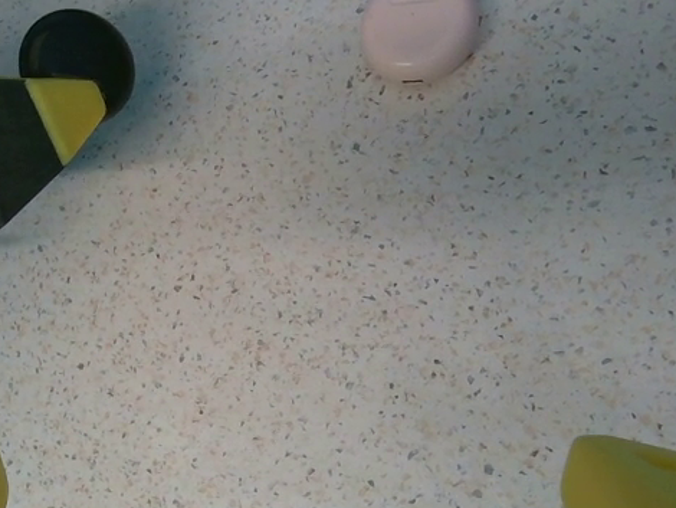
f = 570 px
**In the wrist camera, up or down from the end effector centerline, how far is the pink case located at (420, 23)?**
up by 5.6 cm

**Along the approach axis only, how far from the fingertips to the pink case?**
18.2 cm

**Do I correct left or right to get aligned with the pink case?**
right

